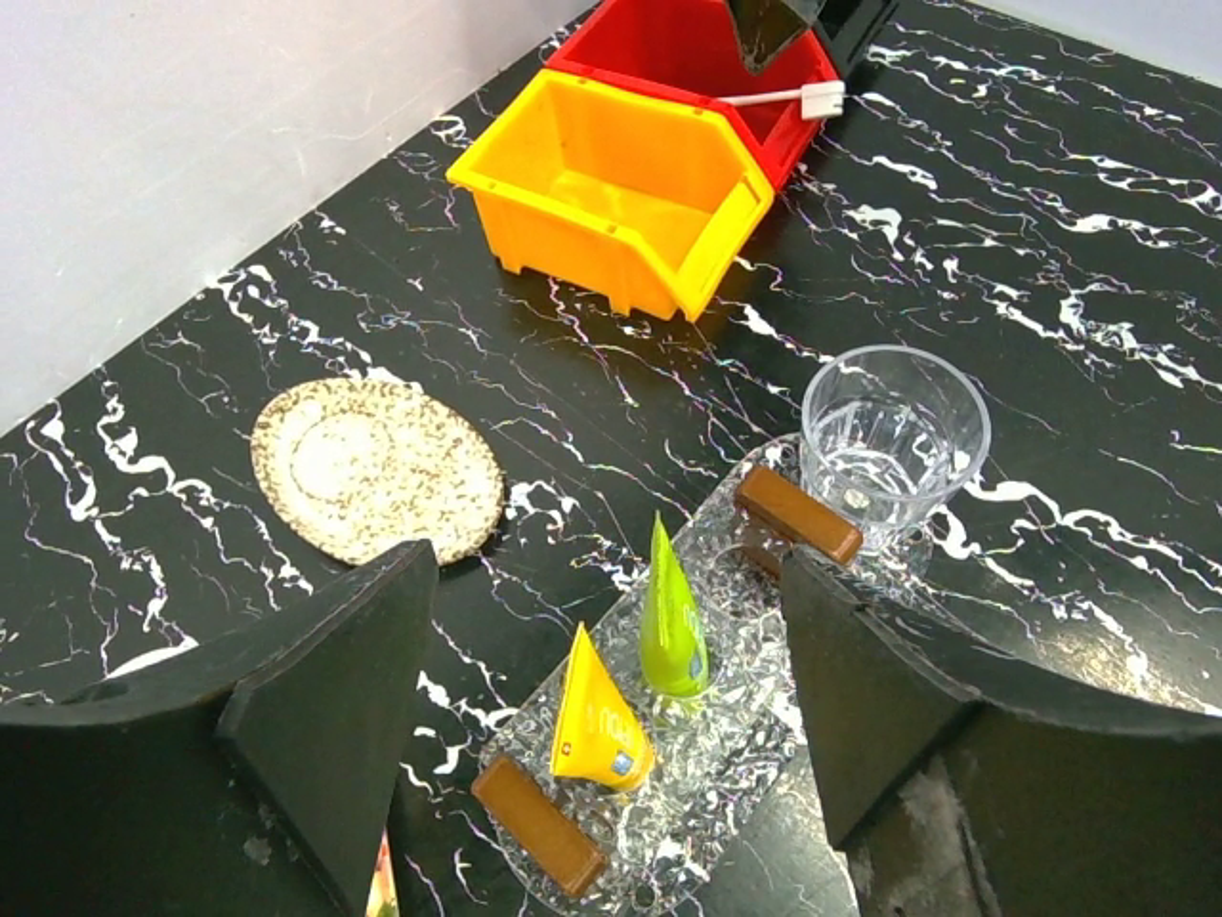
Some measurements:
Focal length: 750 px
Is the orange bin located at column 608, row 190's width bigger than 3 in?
Yep.
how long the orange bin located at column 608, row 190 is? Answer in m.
0.184 m.
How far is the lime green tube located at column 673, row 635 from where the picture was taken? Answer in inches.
10.0 in.
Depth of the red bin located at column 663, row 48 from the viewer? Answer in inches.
23.2 in.
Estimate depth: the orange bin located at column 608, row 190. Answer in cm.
56.0 cm.
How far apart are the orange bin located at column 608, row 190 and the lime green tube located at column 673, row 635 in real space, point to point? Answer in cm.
40.7 cm.
